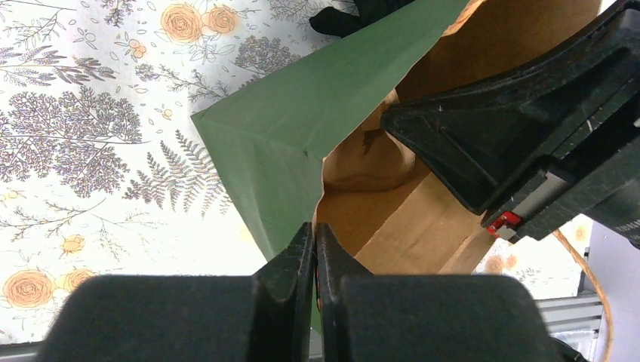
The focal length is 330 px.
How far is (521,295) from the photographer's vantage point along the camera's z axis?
0.033 meters

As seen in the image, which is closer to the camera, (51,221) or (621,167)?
(621,167)

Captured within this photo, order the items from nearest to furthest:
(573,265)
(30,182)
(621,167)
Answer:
(621,167) < (30,182) < (573,265)

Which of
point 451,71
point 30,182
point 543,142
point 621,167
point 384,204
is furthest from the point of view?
point 30,182

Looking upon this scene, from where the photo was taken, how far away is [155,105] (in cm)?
33.3

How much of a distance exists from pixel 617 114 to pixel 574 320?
69.4cm

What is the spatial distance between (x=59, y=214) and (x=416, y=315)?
38.8 cm

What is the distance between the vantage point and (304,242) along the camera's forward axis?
0.114m

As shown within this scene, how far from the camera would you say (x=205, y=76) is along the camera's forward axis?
0.347 meters

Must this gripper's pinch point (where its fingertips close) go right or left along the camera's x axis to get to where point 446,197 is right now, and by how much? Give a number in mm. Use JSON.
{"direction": "right", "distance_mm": 81}

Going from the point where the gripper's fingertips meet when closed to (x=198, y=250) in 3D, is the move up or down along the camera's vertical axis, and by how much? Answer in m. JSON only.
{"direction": "down", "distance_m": 0.055}

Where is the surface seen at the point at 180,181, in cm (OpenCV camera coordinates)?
(-15.2, -0.3, 35.0)

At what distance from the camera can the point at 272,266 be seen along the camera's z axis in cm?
9.2

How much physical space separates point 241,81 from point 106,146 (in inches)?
6.00

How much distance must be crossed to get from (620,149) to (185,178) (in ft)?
1.141

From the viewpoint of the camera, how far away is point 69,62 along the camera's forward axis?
0.996ft

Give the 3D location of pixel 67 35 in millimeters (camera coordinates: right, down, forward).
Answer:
(-238, -140, 301)

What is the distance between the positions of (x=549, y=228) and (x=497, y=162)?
1.49 inches

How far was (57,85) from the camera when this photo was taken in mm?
302

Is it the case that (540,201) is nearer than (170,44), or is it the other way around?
(540,201)

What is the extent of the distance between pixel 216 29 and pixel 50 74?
0.525 ft

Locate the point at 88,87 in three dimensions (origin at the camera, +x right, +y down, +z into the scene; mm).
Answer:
(-226, -94, 311)

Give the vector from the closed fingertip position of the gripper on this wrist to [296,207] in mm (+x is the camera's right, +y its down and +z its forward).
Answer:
(-9, -8, 0)

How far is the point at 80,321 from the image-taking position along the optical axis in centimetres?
3.1

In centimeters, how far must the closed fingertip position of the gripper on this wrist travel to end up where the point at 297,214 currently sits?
1.0

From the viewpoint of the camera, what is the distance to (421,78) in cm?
27.4
